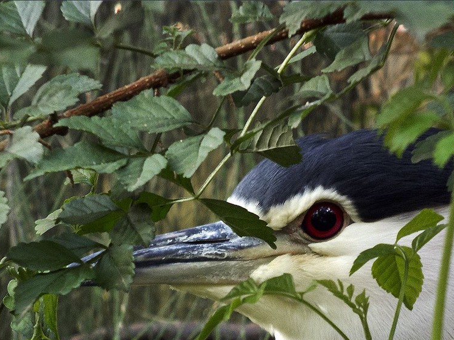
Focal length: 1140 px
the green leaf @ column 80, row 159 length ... 3.8 cm.
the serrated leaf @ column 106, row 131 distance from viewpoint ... 42.9 cm.
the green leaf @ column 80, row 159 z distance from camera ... 42.1 cm.
